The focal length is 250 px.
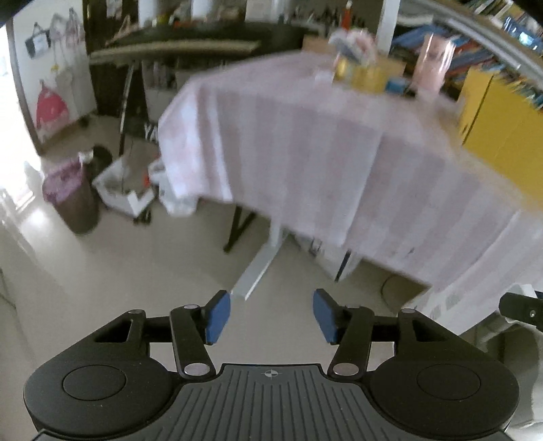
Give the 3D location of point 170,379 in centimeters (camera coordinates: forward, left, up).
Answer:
(5.4, 2.7, -3.7)

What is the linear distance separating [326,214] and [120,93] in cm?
232.4

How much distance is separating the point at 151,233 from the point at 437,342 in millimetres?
1158

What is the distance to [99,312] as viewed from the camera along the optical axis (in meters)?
0.799

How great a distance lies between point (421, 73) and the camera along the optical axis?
0.496 m

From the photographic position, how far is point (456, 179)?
8.98 inches

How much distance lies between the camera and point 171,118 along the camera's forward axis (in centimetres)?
34.8

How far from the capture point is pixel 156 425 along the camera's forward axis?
0.126 ft

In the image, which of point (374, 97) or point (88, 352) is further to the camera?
point (374, 97)

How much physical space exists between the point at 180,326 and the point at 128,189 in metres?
1.255

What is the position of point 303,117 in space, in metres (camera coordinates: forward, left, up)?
(0.279, -0.035, 0.138)

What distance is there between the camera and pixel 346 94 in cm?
28.9

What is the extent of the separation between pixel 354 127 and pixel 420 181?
0.098m

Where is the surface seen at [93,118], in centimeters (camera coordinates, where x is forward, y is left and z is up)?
(171.6, 164.8, 106.0)

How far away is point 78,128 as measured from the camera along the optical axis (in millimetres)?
1612

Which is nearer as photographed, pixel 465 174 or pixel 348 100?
pixel 465 174

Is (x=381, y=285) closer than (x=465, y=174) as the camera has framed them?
No

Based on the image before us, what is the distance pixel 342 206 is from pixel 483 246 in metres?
0.210

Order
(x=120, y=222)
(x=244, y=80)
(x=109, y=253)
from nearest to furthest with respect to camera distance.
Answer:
(x=244, y=80) < (x=109, y=253) < (x=120, y=222)

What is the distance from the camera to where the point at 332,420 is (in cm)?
4.2

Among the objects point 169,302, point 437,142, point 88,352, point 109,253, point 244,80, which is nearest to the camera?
point 88,352

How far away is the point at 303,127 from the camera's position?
0.287 m

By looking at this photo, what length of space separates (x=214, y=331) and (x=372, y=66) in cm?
41.5
